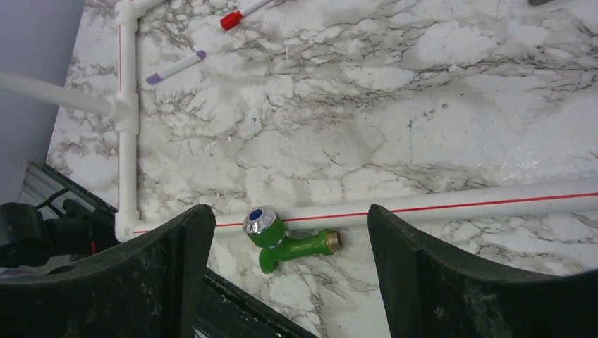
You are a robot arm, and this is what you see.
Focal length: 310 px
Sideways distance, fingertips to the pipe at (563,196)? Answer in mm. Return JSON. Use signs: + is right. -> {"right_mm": 203}
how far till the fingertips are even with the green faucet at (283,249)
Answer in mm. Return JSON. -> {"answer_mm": 65}
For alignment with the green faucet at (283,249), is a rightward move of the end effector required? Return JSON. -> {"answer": false}
